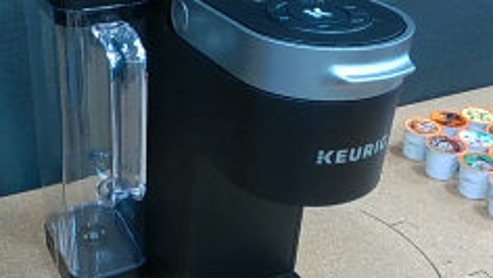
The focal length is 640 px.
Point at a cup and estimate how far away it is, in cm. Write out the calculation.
Position in the image: (445, 149)
Edge pixels: (447, 134), (447, 178)
Size in the image = 178 - 134 = 44 px
Actual size ≈ 5.8 cm
Depth = focal length * actual size / size in the image = 640 * 5.8 / 44 = 84.4 cm
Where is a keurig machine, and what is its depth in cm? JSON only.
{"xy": [278, 70], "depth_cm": 38.0}
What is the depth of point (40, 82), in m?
0.552
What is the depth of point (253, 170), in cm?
42.1
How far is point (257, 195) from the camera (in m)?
0.428
